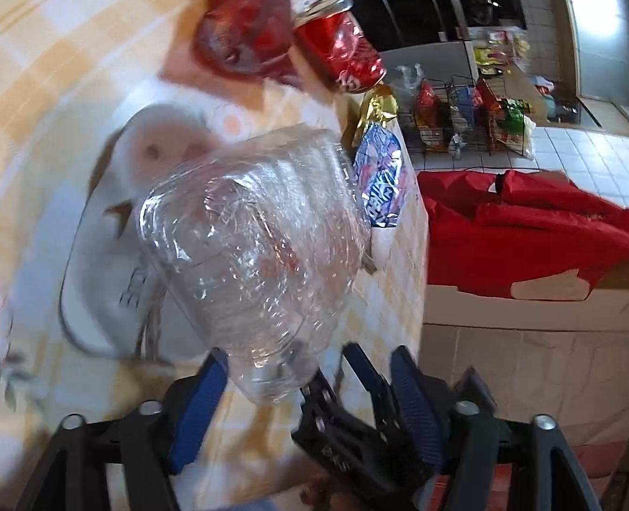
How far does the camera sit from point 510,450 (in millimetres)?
55

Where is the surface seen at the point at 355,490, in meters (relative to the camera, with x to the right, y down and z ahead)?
(0.026, 0.139, 0.131)

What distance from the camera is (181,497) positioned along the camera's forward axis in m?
0.11

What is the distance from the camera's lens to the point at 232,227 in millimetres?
97

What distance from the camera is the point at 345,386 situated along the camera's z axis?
292 millimetres

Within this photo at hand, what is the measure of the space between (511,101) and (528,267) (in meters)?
0.93

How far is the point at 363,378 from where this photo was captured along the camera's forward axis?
259 millimetres

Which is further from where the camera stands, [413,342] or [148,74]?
[413,342]

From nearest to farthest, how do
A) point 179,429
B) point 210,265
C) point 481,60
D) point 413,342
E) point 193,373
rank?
point 179,429, point 210,265, point 193,373, point 413,342, point 481,60

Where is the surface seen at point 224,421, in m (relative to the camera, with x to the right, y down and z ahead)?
(-0.053, 0.097, 0.145)

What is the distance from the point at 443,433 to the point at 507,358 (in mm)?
1204

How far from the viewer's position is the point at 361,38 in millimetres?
227

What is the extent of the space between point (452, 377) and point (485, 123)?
115.9cm

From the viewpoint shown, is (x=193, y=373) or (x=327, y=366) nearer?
(x=193, y=373)

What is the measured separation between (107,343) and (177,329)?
0.04 m

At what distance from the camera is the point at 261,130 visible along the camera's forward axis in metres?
0.18

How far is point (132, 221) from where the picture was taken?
105 millimetres
